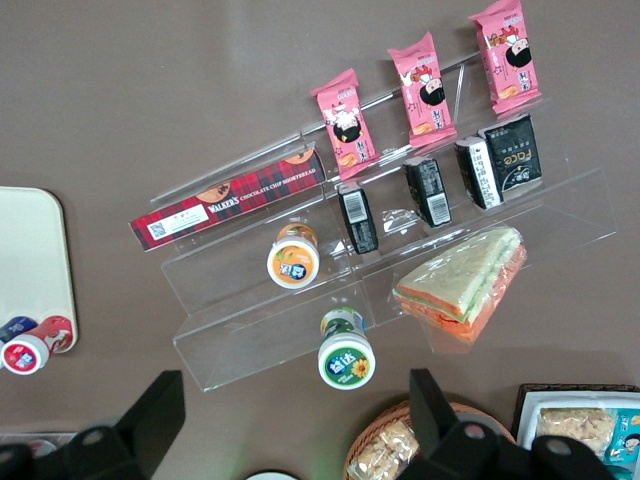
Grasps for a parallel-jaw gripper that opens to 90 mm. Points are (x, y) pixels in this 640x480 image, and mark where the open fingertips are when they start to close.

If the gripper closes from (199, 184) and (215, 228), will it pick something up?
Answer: Yes

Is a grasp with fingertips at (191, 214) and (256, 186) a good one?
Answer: No

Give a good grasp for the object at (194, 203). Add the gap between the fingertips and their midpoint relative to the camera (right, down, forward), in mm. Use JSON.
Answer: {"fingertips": [[220, 173], [242, 220]], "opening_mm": 64, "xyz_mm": [-115, -54, 479]}

